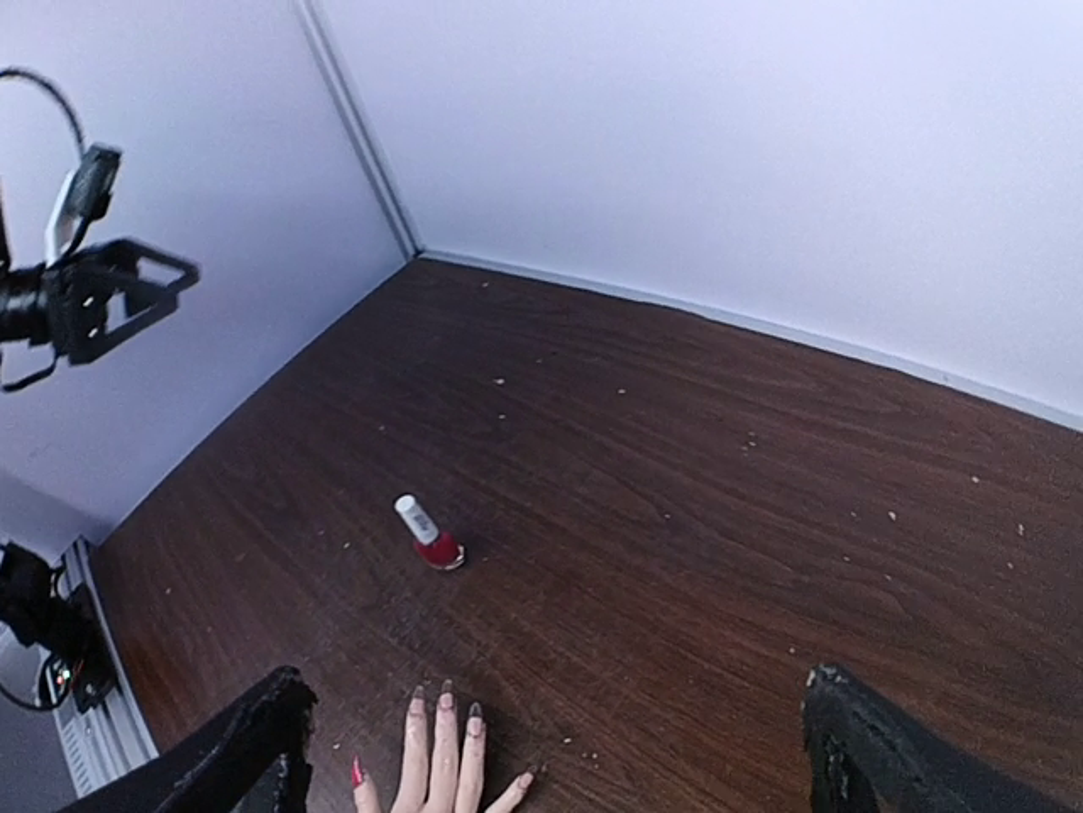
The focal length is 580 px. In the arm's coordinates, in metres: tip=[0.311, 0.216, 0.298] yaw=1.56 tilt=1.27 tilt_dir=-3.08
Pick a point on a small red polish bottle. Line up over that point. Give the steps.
Small red polish bottle: at (434, 542)
Where the gripper would land: below the image
Gap right in the image: about -0.158 m
Gap up in the image: about 0.223 m
Image right, in the arm's axes = (cos(yaw), sin(yaw)) = (cos(1.56), sin(1.56)) = (0.011, 1.000)
Image up, in the arm's axes = (-sin(yaw), cos(yaw)) = (-1.000, 0.011)
Move = gap right * image right + gap up * image up = -0.158 * (0.011, 1.000) + 0.223 * (-1.000, 0.011) = (-0.225, -0.156) m
Target = tip + move = (0.311, 0.216) + (-0.225, -0.156) = (0.086, 0.060) m
Distance to move = sqrt((-0.225)^2 + (-0.156)^2) = 0.274 m
Lined up to begin with (within 0.02 m)? 0.274 >= 0.02, so no
